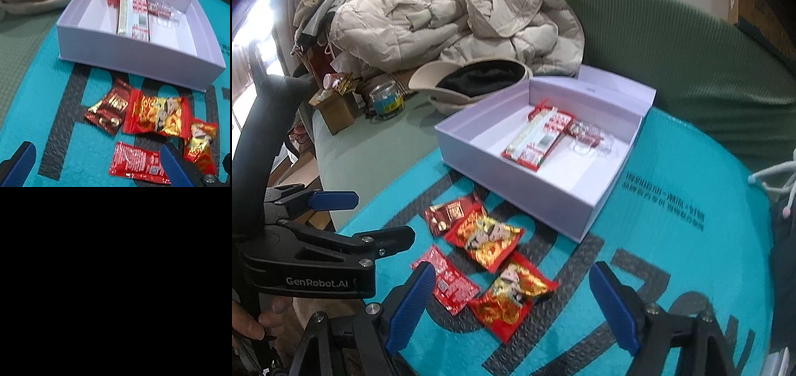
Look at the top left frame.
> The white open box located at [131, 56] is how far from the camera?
From the look of it, the white open box located at [131, 56] is 20.3 cm from the camera.
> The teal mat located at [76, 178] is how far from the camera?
From the look of it, the teal mat located at [76, 178] is 15.9 cm from the camera.
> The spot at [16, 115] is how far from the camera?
From the look of it, the spot at [16, 115] is 18.1 cm from the camera.
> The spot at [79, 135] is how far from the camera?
From the look of it, the spot at [79, 135] is 18.2 cm from the camera.
